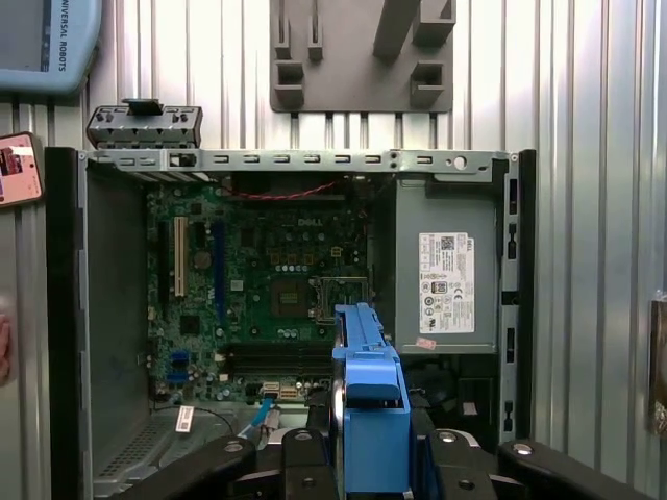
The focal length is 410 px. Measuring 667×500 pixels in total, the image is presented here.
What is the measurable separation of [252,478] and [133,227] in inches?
15.30

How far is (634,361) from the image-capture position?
481 mm

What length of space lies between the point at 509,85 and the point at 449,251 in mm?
271

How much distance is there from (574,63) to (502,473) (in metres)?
0.518

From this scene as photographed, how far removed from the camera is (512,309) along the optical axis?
0.310 m

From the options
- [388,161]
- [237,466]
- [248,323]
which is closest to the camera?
[237,466]

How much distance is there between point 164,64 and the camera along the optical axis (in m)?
0.467

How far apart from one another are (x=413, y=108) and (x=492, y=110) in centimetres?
9.3

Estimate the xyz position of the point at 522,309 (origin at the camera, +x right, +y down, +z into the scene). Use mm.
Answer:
(142, 41, 308)

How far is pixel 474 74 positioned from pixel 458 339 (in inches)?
12.57

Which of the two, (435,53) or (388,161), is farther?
(435,53)

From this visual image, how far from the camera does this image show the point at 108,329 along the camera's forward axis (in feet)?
1.234

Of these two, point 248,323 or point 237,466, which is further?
point 248,323

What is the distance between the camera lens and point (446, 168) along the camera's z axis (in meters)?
0.302

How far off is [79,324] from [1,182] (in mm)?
271

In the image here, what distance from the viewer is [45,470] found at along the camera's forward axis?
477 millimetres

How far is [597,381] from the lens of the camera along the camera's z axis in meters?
0.481

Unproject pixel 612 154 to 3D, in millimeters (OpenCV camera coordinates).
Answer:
(325, -117, 475)

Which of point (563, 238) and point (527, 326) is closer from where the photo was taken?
point (527, 326)

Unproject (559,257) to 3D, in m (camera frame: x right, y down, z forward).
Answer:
(0.263, 0.003, 0.477)

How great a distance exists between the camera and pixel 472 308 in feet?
1.046

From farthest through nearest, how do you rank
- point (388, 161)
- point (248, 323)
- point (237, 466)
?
1. point (248, 323)
2. point (388, 161)
3. point (237, 466)

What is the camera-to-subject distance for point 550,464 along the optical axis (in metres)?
0.098
